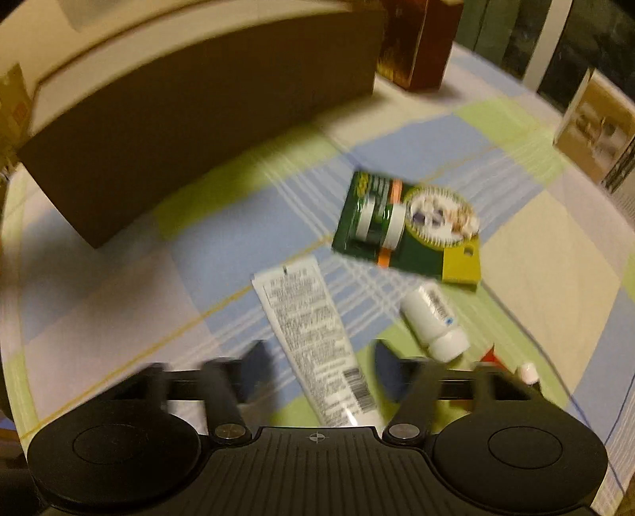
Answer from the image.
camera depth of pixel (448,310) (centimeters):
15
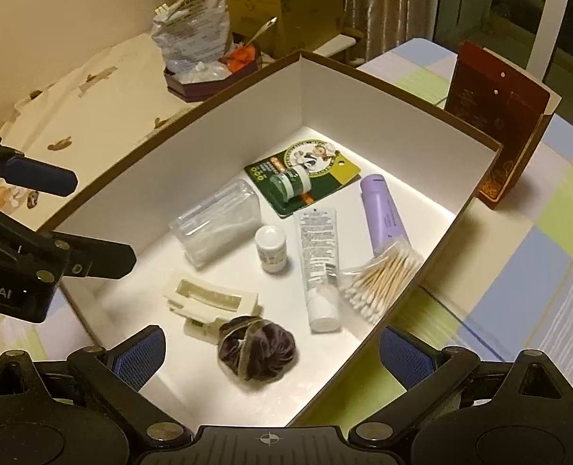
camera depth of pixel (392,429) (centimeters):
6
